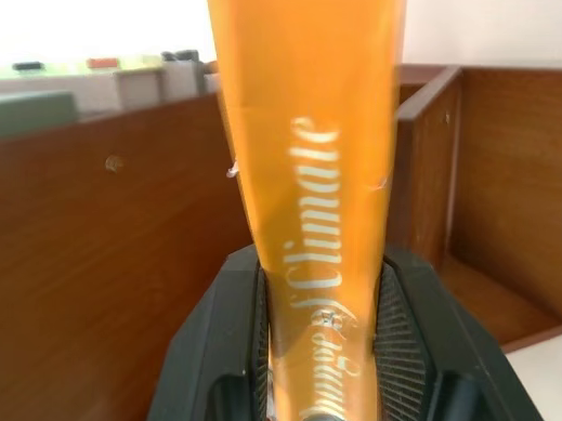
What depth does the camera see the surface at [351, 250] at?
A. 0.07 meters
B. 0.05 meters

A. 0.07 meters

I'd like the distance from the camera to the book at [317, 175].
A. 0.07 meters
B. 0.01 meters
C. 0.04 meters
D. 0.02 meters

A. 0.07 meters

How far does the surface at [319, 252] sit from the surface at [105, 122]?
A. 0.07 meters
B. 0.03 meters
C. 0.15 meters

C. 0.15 meters

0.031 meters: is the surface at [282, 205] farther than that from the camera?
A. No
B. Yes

B. Yes

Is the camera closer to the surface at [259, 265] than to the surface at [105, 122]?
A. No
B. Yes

B. Yes

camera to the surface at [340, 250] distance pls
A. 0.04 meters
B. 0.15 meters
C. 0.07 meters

C. 0.07 meters

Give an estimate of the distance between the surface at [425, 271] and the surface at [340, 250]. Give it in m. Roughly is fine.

0.02 meters.

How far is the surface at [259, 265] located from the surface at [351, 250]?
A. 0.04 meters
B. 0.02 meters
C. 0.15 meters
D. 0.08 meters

B. 0.02 meters

